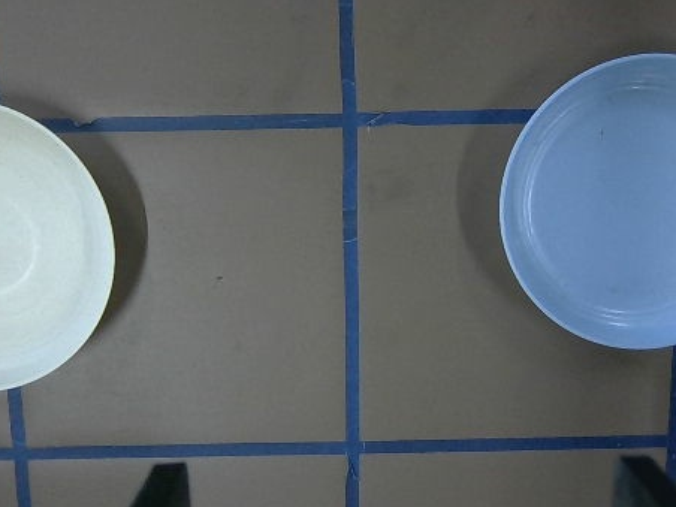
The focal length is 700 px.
Q1. Find the depth of pixel (537,102). Answer in millimetres. Reply in plain English.
A1. The z-distance from the camera to pixel (537,102) is 478mm.

Q2. I want to know how far pixel (129,210) is from the camera. Answer in millimetres. Reply in plain English.
A2. The camera sees pixel (129,210) at a depth of 493mm.

Q3. For the log: distance between pixel (208,376) and pixel (129,210)? Answer in millimetres. Reply in plain English.
A3. As the crow flies, pixel (208,376) to pixel (129,210) is 133mm.

Q4. Can you tell how far pixel (536,112) is from the camera? Answer in millimetres. Reply in plain English.
A4. The distance from the camera to pixel (536,112) is 456mm.

Q5. What is the depth value of pixel (595,27)? Answer in millimetres. Reply in plain English.
A5. The distance between the camera and pixel (595,27) comes out to 468mm.

